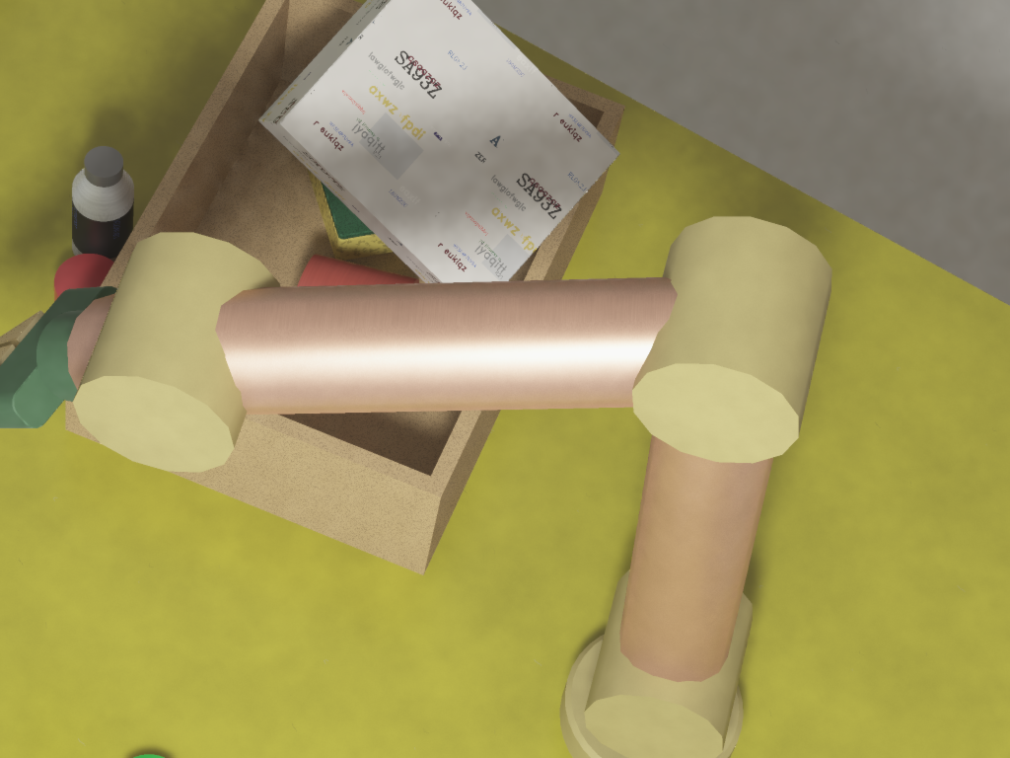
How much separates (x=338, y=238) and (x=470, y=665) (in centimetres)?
37.7

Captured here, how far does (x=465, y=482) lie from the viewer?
2.265 meters

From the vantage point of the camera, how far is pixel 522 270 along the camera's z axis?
7.846 feet

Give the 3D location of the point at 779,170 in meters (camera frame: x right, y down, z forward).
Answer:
(0.317, -0.241, 3.376)

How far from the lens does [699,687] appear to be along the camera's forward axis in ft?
6.737

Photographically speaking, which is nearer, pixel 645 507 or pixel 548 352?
pixel 548 352

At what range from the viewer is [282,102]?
7.244 ft

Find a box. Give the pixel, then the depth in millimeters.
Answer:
[440,137], 2211 millimeters

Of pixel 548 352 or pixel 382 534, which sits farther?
pixel 382 534

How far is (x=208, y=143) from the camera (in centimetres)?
229.4

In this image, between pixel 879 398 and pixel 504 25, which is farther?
pixel 504 25

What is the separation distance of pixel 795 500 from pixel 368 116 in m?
0.459

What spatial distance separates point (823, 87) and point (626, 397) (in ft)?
5.781

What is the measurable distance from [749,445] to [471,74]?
56.1cm

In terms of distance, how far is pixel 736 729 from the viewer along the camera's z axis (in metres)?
2.158

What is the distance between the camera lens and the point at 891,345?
7.883 ft

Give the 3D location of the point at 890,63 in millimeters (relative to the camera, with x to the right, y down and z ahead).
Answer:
(459, -375, 3483)

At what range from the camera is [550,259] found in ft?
7.408
